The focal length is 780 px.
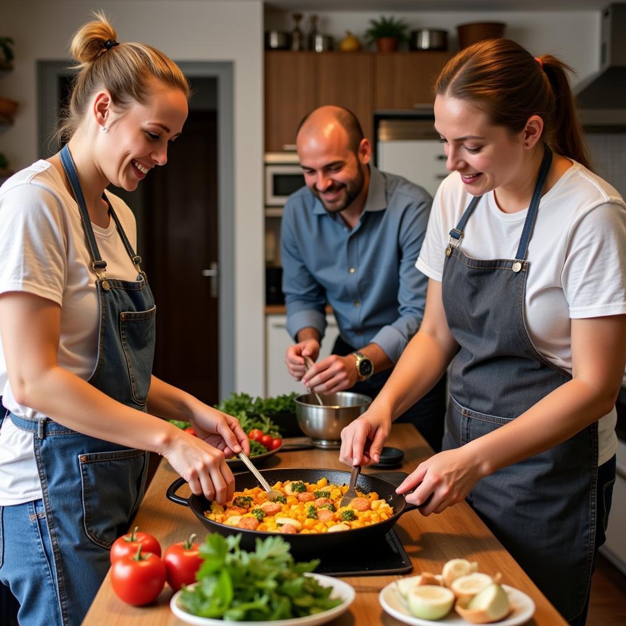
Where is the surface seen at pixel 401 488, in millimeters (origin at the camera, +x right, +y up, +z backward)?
(151, -298, -1318)

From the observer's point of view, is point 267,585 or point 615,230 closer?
point 267,585

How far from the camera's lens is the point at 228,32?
506cm

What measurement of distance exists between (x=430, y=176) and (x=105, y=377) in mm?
4051

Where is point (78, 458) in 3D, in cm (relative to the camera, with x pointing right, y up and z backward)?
(-41, -25, -135)

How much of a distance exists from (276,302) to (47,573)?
3920 mm

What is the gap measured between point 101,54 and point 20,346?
649 millimetres

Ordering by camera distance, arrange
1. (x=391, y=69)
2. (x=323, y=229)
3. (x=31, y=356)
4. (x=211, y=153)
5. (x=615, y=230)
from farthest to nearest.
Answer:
1. (x=211, y=153)
2. (x=391, y=69)
3. (x=323, y=229)
4. (x=615, y=230)
5. (x=31, y=356)

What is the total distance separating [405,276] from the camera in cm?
255

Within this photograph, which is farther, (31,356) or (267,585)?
(31,356)

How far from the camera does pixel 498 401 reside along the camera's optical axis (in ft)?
5.23

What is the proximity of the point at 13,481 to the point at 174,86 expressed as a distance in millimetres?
781

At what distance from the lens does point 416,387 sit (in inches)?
70.5

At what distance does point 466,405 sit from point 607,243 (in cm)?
47

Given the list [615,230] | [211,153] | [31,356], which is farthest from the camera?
[211,153]

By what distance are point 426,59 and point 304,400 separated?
369cm

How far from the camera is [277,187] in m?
5.16

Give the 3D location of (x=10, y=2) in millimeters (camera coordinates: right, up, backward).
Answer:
(-1933, 1985, -4960)

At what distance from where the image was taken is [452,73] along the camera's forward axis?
1.52 meters

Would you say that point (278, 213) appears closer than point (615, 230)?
No

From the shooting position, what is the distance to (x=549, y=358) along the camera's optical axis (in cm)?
154

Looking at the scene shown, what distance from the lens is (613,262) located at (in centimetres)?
143

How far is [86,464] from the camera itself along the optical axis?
136cm
